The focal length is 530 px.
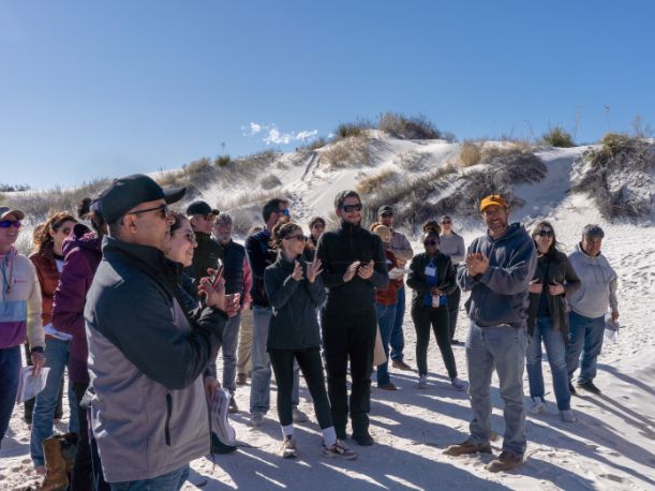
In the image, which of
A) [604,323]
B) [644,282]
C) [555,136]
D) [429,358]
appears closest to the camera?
[604,323]

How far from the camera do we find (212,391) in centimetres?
242

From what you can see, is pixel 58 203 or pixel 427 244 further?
pixel 58 203

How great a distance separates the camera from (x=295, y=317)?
4399mm

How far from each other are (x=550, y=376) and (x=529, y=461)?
2831mm

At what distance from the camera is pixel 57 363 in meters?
4.28

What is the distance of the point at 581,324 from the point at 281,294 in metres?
3.77

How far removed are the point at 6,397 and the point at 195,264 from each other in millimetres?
2147

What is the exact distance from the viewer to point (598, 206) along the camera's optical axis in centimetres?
1435

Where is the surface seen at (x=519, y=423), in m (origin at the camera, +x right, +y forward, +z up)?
(1.48, 4.13, -1.38)

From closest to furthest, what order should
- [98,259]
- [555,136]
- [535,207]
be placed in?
[98,259], [535,207], [555,136]

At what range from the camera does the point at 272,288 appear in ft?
14.7

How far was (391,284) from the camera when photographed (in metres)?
6.72

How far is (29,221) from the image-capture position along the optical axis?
20461 mm

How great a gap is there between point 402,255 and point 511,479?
3532 mm

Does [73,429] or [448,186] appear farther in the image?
[448,186]

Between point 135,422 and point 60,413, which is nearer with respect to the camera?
point 135,422

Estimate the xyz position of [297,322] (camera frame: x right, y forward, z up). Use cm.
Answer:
(-25, 440, -63)

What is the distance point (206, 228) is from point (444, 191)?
12.1 meters

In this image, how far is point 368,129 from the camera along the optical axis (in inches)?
982

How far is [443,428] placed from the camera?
504 centimetres

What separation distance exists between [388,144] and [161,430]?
2159 cm

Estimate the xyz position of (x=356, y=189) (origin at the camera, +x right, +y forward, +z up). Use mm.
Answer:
(1027, 18951, 1996)
